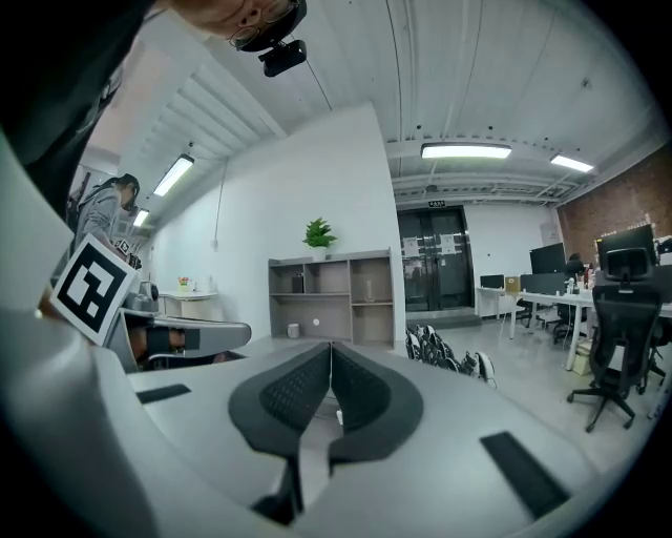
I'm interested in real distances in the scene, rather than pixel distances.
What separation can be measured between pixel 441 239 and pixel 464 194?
107.5 centimetres

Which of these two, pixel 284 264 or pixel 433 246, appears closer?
pixel 284 264

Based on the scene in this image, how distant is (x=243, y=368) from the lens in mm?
61

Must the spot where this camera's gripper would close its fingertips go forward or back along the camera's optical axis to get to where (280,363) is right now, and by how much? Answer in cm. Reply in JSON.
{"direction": "back", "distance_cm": 3.5}

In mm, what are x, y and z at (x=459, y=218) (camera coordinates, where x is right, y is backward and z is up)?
(2835, -2992, 1092)

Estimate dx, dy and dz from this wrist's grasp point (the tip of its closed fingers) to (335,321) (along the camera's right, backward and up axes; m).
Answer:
(0.009, -0.975, -0.337)

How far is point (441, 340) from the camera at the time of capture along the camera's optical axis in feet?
4.721

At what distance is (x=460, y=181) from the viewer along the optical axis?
2.059 m

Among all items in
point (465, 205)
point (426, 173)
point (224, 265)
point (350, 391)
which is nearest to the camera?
point (350, 391)

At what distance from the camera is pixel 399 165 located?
2.100 meters

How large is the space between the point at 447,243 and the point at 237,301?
395.3 cm

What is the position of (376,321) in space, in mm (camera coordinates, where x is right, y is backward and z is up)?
(270, -987, -362)

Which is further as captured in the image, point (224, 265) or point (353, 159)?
point (224, 265)

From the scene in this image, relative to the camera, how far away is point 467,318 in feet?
8.542

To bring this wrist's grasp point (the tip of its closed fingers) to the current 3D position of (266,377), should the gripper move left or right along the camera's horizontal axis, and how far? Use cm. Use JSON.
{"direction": "left", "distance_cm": 2.3}

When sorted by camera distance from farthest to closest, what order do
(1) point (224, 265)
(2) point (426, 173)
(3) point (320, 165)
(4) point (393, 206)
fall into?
(2) point (426, 173)
(1) point (224, 265)
(3) point (320, 165)
(4) point (393, 206)

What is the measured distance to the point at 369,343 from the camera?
943 millimetres

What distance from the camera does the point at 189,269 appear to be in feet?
5.944

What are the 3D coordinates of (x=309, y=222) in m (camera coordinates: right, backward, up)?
(-0.201, -1.194, 0.338)

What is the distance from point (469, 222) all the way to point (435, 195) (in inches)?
40.73

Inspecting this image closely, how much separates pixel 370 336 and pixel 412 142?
7.526 feet

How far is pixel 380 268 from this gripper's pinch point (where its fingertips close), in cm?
95.1

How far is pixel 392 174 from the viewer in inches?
91.95

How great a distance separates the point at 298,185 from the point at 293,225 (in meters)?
0.362

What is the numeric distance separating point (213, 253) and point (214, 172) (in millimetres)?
1277

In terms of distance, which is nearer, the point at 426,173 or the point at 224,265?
the point at 224,265

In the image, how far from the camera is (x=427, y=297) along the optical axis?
3.149 m
